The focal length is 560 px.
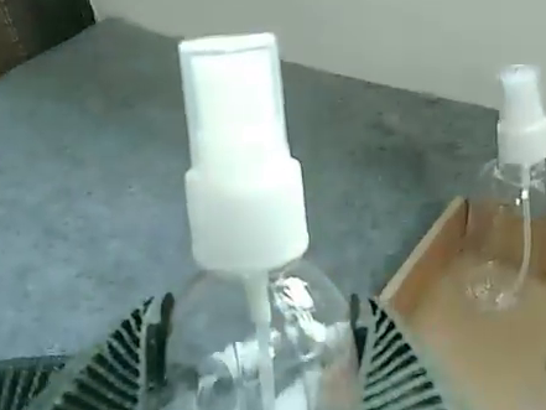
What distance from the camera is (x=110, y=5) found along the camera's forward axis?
695 millimetres

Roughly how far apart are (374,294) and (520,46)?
8.76 inches

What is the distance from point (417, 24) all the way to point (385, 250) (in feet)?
0.665

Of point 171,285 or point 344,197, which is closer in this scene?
point 171,285

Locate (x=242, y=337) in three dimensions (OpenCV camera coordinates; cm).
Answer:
(-0.6, 2.6, 10.9)

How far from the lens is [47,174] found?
49.1 cm

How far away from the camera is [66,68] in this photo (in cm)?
63.2

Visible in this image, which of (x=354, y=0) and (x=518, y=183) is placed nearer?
(x=518, y=183)

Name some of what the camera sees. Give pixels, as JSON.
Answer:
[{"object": "clear bottle", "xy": [245, 400]}]

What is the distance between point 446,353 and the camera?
1.006 feet

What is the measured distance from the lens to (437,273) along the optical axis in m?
0.340

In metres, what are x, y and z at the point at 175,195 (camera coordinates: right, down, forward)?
(-0.078, -0.008, 0.444)

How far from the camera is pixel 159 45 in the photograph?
0.638m

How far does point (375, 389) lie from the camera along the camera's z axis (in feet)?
0.297

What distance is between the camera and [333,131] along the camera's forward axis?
0.470 metres

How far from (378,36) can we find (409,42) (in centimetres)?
2.9

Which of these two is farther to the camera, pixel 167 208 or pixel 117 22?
pixel 117 22

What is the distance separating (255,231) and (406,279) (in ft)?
0.711
